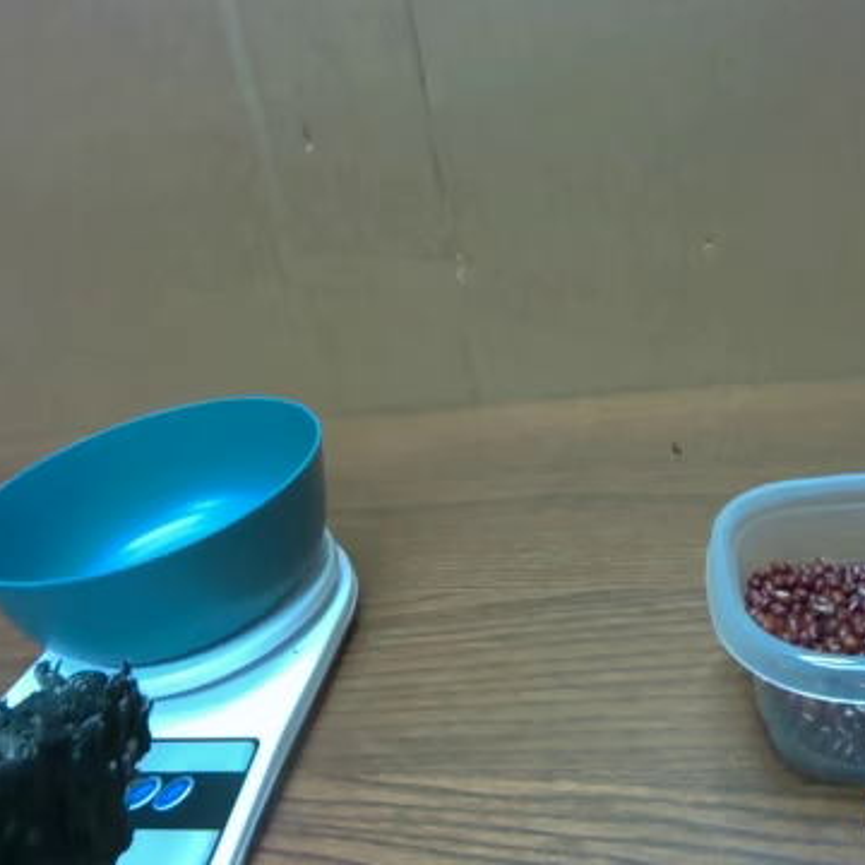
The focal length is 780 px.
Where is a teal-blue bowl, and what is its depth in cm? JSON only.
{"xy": [140, 508], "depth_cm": 43.2}
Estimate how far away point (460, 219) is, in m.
0.589
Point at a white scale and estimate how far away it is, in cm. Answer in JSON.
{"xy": [231, 695], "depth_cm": 34.1}
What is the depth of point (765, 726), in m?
0.311
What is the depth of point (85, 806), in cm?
8.3
